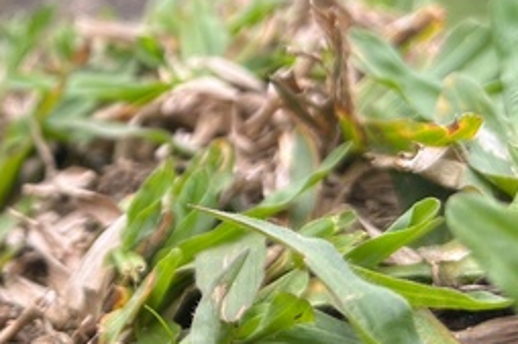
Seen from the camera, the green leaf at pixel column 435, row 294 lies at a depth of 16.2cm.
